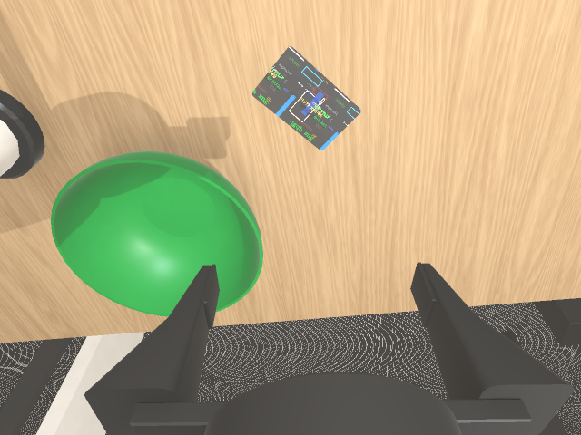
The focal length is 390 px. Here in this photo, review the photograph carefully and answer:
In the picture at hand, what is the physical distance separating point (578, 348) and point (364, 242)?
224.2cm

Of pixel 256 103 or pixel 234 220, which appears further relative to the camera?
pixel 234 220

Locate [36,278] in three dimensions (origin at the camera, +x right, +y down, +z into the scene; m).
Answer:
(-0.323, 0.078, 0.491)

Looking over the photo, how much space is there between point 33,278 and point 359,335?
1.75 meters

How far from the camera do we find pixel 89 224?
390 millimetres

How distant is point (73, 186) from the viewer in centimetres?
33.5

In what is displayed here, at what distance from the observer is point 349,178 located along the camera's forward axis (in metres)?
0.39

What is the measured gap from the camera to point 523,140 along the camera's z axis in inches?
14.35

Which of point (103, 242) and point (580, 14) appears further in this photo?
point (103, 242)

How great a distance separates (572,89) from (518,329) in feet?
6.47

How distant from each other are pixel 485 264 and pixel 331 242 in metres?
0.19

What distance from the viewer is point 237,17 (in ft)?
1.00

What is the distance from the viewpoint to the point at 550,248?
0.44 m

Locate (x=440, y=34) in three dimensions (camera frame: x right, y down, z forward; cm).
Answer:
(12.1, -14.7, 31.1)

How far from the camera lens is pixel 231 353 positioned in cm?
212.8

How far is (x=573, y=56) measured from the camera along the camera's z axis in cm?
31.9
